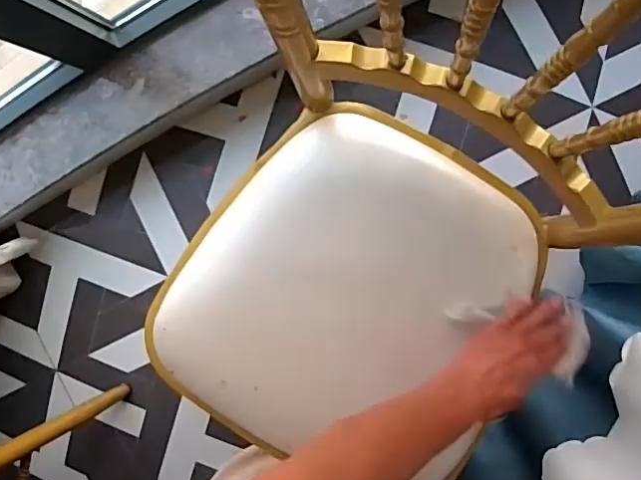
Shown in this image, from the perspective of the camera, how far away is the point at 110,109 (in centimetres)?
97.4

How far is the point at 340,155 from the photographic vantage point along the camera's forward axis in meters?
0.650

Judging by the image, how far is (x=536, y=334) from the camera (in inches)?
23.77

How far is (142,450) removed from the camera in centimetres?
116.6

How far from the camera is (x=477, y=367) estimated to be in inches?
21.62

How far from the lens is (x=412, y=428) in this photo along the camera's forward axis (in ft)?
1.454

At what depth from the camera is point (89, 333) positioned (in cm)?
115.4
